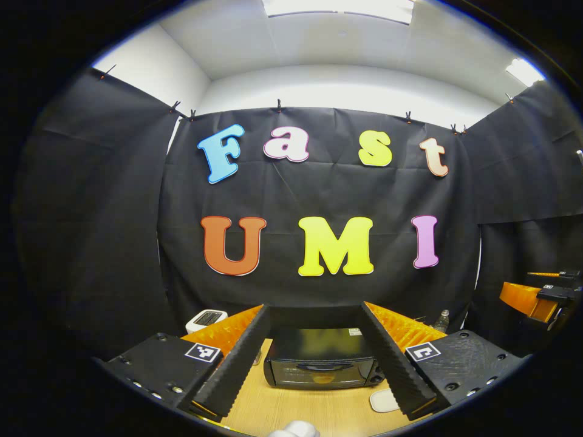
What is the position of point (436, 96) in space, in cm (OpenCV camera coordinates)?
(103.5, -107.5, 85.6)

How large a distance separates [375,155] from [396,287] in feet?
2.359

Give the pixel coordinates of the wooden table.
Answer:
[319, 413]

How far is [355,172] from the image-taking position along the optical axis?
2.692ft

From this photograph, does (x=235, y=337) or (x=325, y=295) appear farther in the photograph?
(x=325, y=295)

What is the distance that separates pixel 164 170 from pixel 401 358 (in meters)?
1.075

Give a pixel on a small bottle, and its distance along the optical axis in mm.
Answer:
[443, 318], 419 mm

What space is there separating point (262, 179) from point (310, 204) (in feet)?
0.800

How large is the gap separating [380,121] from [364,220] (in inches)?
25.20

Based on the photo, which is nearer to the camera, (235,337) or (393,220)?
(235,337)

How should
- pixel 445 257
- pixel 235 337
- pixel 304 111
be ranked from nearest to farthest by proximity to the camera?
pixel 235 337
pixel 445 257
pixel 304 111

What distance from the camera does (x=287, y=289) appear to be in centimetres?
75.6

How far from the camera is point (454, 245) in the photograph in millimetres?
702

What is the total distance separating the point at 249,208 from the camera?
0.821m

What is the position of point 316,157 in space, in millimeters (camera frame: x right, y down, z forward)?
(107, -318, 843)

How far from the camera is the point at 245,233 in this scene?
79.6cm

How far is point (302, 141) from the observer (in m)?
0.852

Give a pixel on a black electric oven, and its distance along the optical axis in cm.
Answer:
(319, 364), 32.8 cm

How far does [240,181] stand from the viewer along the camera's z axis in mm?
836

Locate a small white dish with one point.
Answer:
(384, 400)

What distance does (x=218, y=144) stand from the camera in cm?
86.6
